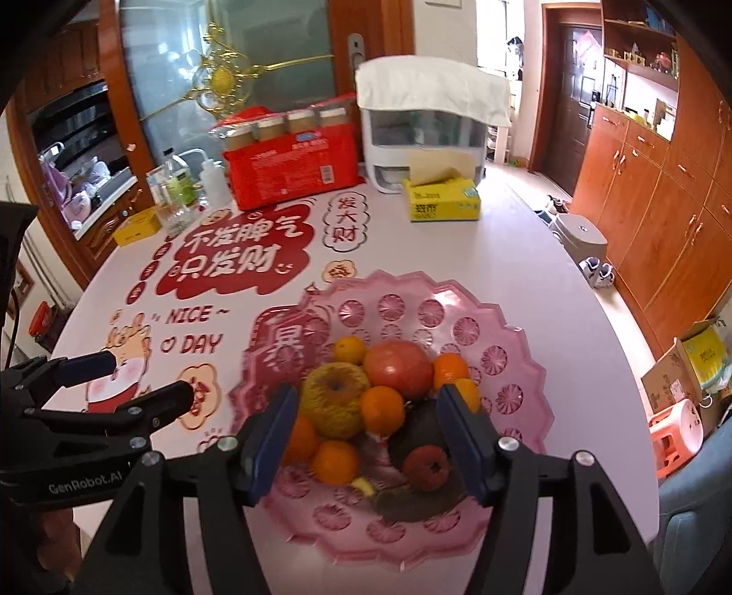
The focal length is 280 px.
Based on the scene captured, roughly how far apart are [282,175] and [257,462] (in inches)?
23.28

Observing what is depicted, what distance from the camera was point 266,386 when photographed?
0.244 metres

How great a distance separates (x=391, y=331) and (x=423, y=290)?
5.6 centimetres

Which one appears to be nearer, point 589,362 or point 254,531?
point 254,531

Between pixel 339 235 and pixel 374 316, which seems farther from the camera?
pixel 339 235

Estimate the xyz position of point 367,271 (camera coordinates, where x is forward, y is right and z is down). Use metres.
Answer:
(0.410, 0.000, -0.064)

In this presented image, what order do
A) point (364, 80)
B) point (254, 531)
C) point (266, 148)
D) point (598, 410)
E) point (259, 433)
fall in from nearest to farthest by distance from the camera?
point (259, 433)
point (254, 531)
point (598, 410)
point (364, 80)
point (266, 148)

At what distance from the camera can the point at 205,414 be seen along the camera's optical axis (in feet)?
0.912

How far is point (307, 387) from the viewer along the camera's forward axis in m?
0.229

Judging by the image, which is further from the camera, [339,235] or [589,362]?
[339,235]

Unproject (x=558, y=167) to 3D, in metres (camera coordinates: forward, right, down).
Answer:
(2.143, 2.030, -1.564)

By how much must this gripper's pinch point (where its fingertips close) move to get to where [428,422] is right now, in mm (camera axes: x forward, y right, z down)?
(85, 50, 52)

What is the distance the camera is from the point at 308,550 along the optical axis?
18.6 cm

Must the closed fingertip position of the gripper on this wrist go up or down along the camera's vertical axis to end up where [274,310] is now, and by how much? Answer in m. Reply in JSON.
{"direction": "up", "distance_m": 0.043}

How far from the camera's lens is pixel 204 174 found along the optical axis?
54.8 centimetres

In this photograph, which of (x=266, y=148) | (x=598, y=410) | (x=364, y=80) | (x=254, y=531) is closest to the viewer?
(x=254, y=531)

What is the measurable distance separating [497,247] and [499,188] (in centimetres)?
25.9

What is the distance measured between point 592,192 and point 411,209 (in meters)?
1.870

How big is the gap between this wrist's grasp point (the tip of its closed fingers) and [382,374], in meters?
0.113

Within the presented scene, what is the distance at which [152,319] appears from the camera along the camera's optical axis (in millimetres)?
384

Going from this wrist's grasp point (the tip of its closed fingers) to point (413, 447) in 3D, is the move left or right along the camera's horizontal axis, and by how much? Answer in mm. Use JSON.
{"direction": "right", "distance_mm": 36}

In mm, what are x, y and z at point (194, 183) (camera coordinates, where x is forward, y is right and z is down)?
(614, -484, -369)

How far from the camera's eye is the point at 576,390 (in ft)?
0.860

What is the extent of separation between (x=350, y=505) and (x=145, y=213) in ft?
2.892

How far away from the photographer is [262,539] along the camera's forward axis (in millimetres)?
191

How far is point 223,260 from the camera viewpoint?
1.520 feet

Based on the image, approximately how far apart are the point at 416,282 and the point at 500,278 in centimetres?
17.5
